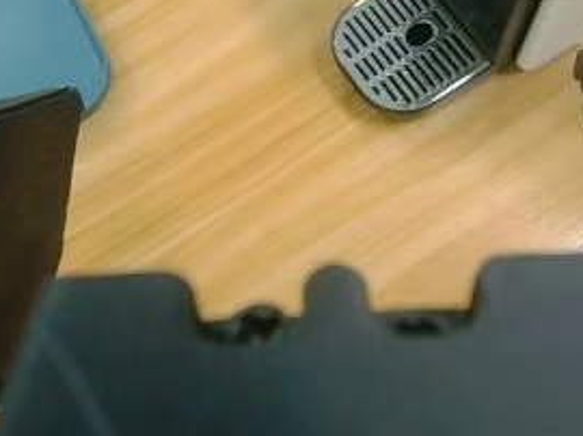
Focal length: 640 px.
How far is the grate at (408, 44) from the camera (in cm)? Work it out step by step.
Actual span ~ 7.2 cm
Endpoints: (354, 81), (449, 17)
Span in the image = sqrt((449 - 354)**2 + (81 - 17)**2) = 115 px
Depth = focal length * actual span / span in the image = 640 * 7.2 / 115 = 40.1 cm
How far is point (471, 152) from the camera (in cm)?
39.5
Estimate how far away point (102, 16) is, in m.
0.446
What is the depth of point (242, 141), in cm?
40.8
